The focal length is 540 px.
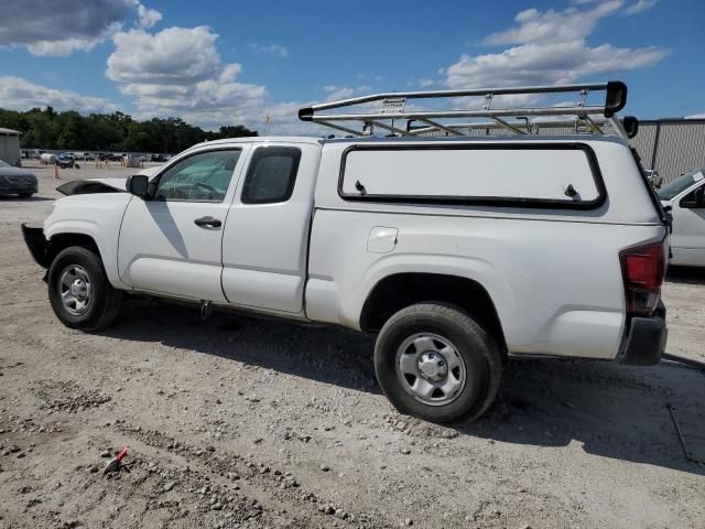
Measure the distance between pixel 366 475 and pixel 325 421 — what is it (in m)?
0.68

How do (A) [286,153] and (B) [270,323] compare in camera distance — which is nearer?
(A) [286,153]

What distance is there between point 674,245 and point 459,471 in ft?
22.9

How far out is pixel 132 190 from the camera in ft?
15.7

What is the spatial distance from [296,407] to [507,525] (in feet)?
5.64

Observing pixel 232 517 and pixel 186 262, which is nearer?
pixel 232 517

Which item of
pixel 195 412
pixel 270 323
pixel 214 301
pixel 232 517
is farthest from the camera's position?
pixel 270 323

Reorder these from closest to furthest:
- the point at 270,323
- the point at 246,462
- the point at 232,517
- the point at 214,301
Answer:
the point at 232,517 → the point at 246,462 → the point at 214,301 → the point at 270,323

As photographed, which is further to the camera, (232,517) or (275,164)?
(275,164)

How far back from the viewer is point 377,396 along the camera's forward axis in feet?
13.8

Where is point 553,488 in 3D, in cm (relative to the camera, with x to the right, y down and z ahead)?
(114, 127, 307)

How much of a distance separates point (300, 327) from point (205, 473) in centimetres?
263

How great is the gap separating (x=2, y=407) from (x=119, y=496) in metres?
1.56

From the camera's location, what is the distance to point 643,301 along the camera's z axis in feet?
10.4

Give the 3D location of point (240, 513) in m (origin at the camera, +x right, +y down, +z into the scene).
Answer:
(-0.57, 1.27, 2.78)

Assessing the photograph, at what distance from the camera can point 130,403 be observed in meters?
3.92

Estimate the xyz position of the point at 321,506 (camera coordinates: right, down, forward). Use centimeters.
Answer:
(-17, 128, 288)

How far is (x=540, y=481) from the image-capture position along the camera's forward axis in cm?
314

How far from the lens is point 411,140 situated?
3818 millimetres

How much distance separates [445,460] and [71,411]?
2.58 m

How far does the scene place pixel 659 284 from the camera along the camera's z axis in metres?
3.16

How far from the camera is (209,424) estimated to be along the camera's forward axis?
366 centimetres

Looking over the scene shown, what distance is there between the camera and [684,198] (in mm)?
8414
